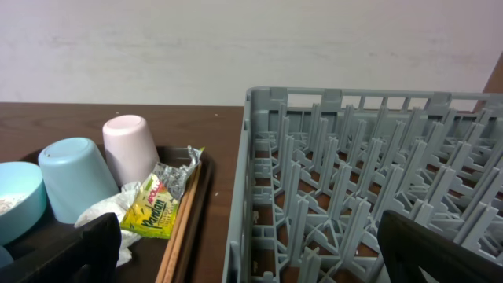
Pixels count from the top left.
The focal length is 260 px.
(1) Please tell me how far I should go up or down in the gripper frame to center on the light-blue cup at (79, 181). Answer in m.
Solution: 0.089 down
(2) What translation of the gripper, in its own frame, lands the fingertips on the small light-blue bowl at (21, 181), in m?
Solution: 0.303 to the left; 0.117 down; 0.208 forward
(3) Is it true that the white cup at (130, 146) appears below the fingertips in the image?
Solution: No.
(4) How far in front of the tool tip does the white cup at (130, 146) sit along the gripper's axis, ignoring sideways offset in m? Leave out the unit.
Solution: 0.225
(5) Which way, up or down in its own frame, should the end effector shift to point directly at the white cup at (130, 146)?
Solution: down
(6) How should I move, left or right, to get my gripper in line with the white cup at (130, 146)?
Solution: left
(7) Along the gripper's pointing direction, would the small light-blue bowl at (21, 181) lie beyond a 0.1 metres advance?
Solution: Yes.
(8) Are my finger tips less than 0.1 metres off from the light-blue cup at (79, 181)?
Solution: No.
